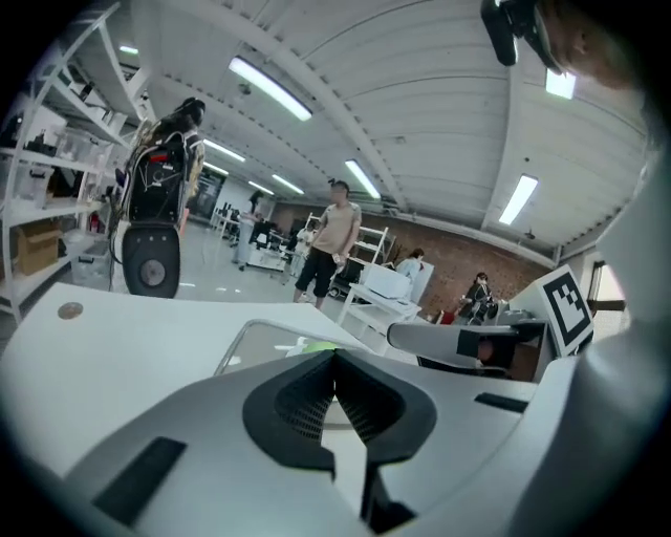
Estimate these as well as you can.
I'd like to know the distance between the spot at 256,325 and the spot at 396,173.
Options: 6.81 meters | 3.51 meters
3.51 meters
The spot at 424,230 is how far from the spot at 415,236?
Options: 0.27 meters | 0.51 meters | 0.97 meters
0.27 meters
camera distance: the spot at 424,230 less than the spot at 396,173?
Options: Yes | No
No
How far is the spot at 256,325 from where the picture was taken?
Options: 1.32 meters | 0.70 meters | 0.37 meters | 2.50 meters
0.37 meters
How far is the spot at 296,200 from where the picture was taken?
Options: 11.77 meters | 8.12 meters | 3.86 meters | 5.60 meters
5.60 meters
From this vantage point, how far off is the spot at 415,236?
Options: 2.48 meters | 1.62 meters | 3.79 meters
3.79 meters
